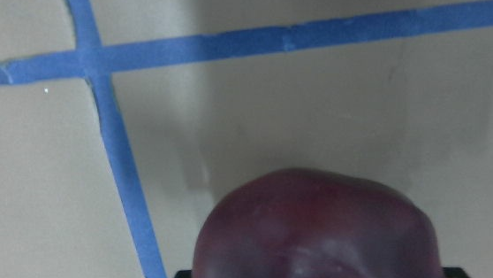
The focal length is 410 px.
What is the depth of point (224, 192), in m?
0.174
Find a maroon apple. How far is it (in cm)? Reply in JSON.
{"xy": [309, 256], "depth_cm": 12.5}
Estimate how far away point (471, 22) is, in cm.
15.4
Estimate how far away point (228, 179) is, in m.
0.171
